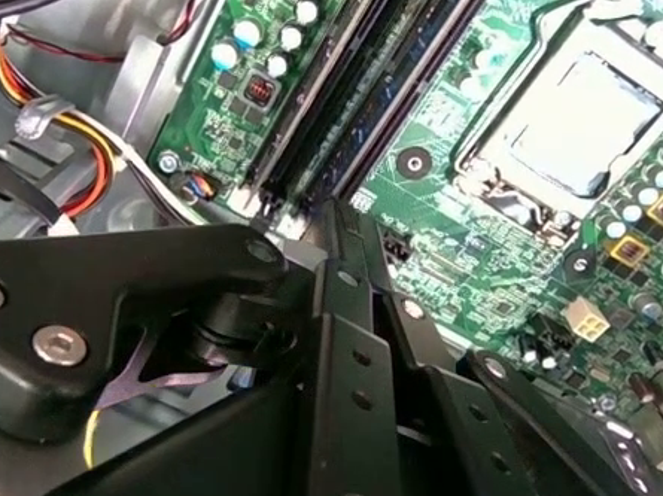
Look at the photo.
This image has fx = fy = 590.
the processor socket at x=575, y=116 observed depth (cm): 19.5
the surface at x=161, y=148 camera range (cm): 20.5
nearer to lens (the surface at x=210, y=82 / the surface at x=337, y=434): surface at x=337, y=434
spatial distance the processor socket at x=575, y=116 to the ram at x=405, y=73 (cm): 5.7
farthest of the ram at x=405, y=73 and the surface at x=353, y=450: ram at x=405, y=73
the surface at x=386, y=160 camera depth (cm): 20.7
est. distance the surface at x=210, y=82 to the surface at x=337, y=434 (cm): 14.9
